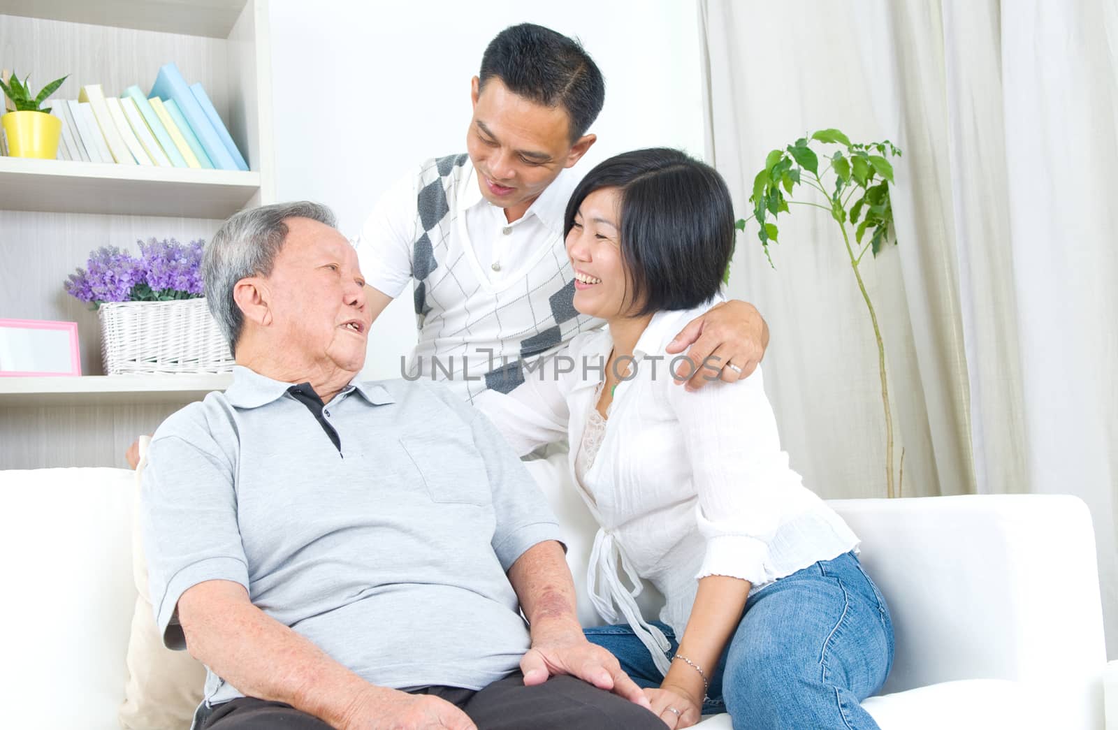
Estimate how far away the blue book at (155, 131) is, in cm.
237.7
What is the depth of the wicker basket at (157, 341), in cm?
228.3
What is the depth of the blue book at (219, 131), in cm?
242.4
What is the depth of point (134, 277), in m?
2.305
